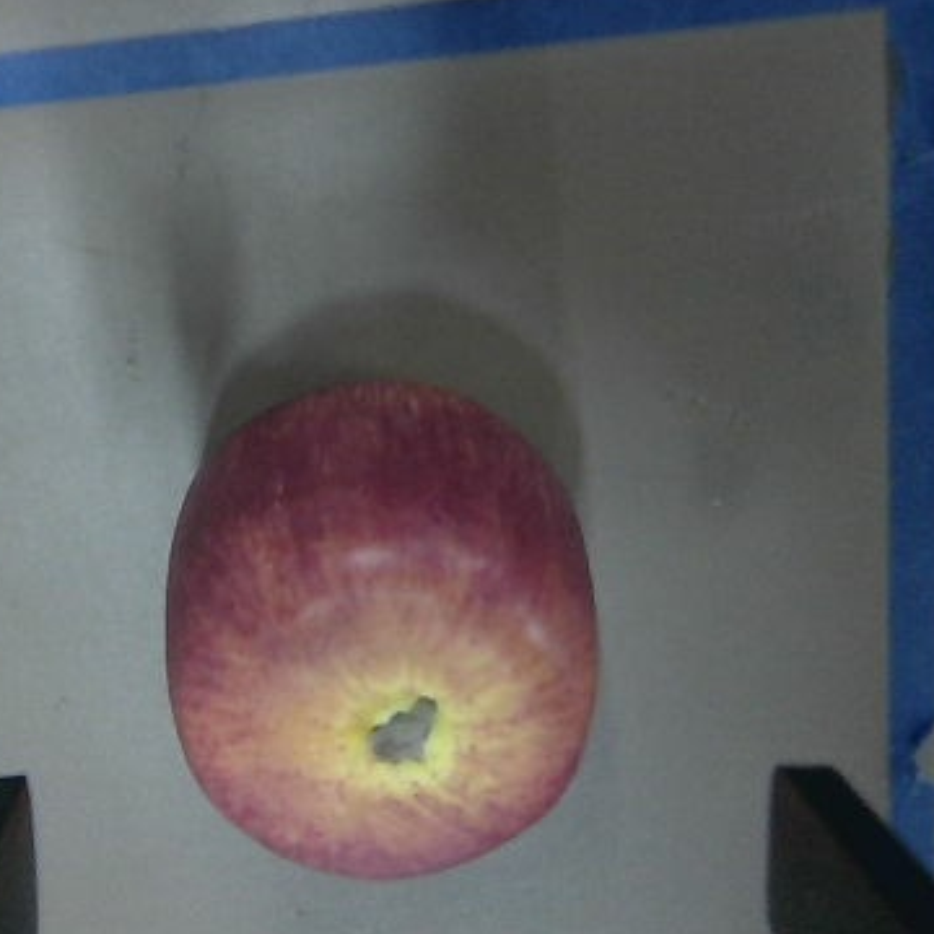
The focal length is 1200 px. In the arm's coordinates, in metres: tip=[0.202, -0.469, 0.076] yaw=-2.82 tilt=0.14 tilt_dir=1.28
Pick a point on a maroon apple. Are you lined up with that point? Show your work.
Maroon apple: pixel (382, 634)
Going straight down, the gripper lands at: (394, 729)
Offset right in the picture ≈ -0.001 m
Offset up in the picture ≈ 0.015 m
Picture right, in the arm's axes = (cos(yaw), sin(yaw)) = (cos(-2.82), sin(-2.82)) = (-0.949, -0.316)
Picture up, in the arm's axes = (-sin(yaw), cos(yaw)) = (0.316, -0.949)
Move = offset right * picture right + offset up * picture up = -0.001 * (-0.949, -0.316) + 0.015 * (0.316, -0.949) = (0.006, -0.014) m
New position = tip + move = (0.202, -0.469) + (0.006, -0.014) = (0.208, -0.483) m
Length of the move = sqrt(0.006^2 + (-0.014)^2) = 0.015 m
Lined up (within 0.02 m)? 0.015 < 0.02, so yes
